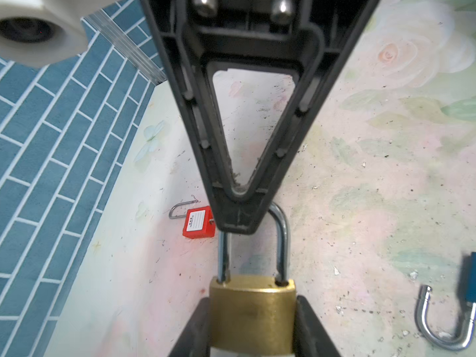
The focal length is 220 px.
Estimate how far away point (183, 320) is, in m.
0.289
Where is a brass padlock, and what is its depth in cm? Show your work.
Location: (252, 302)
Edge pixels: (213, 279), (289, 279)
Apparent size = 289 - 213 = 76 px
Physical size ≈ 3.2 cm
Distance = focal length * physical size / apparent size = 220 * 3.2 / 76 = 9.3 cm
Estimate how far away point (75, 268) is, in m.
0.494
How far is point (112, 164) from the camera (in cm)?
58.5
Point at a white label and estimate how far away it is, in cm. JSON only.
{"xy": [197, 216], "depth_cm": 32.7}
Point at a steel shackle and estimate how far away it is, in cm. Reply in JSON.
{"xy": [283, 249], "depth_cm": 9.3}
